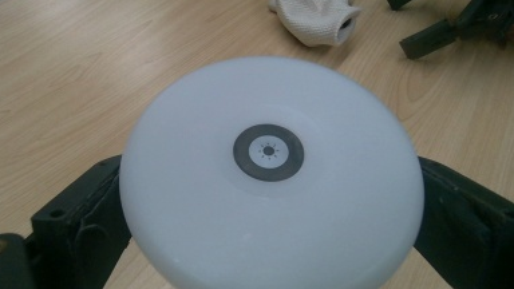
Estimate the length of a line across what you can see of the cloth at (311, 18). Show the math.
Actual size ≈ 7.0 cm
Opposite edges: (280, 18), (355, 18)
Size in pixels = 355 − 280 = 75 px
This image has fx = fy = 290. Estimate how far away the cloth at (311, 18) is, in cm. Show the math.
Depth = focal length × actual size / size in pixels = 290 × 7.0 / 75 = 27.1 cm
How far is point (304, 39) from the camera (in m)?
0.282
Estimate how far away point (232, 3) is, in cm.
34.3
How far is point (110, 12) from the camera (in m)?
0.335
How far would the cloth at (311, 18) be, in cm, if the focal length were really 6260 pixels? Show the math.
Depth = focal length × actual size / size in pixels = 6260 × 7.0 / 75 = 584.3 cm
